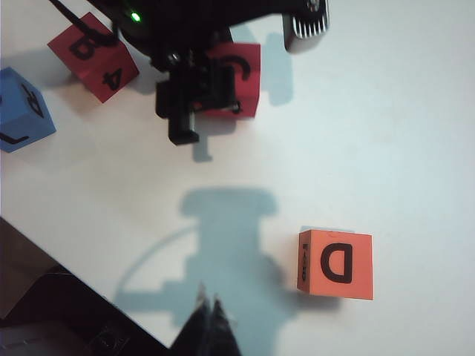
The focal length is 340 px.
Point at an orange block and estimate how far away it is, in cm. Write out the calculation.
Pixel: (335, 259)
Edge pixels: (333, 295), (339, 232)
Size in the image = √((339 − 333)² + (295 − 232)²) = 63 px
True size ≈ 4.9 cm
Distance = focal length × true size / size in the image = 340 × 4.9 / 63 = 26.4 cm
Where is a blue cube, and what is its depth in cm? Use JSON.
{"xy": [25, 119], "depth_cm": 30.0}
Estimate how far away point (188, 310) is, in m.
0.307
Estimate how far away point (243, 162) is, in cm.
34.0
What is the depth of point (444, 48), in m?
0.375
